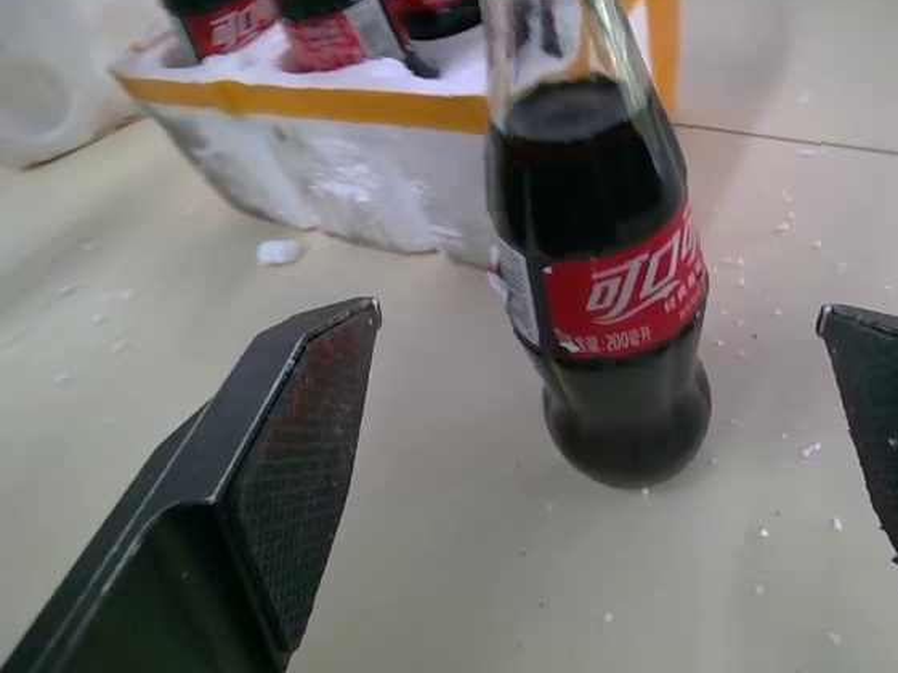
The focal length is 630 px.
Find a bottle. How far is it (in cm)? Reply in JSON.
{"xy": [603, 279], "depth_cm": 14.4}
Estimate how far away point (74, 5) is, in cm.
46.6
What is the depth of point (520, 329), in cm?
17.0
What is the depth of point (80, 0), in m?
0.467
